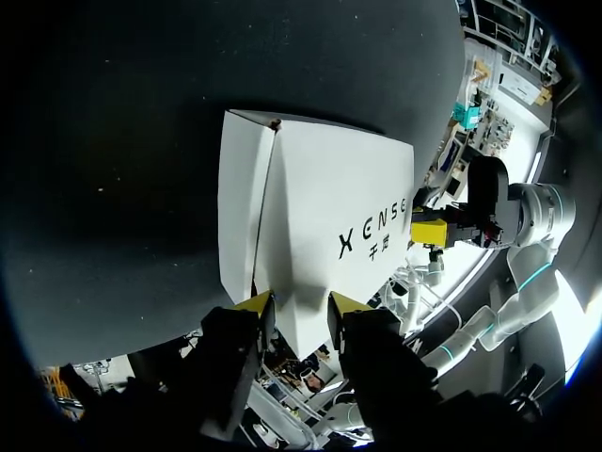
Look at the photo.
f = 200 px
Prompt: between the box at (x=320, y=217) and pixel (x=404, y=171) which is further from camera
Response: Pixel (x=404, y=171)

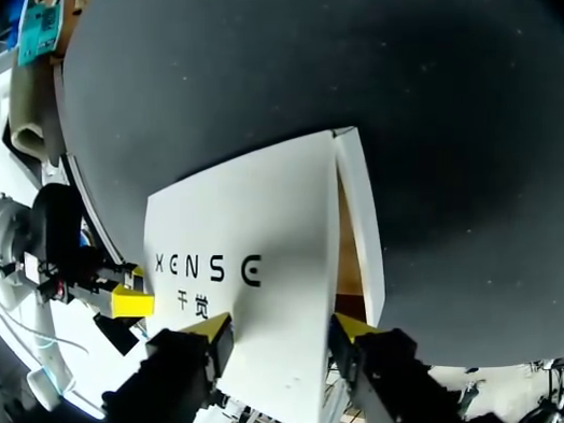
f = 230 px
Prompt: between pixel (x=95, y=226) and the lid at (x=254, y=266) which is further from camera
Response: Pixel (x=95, y=226)

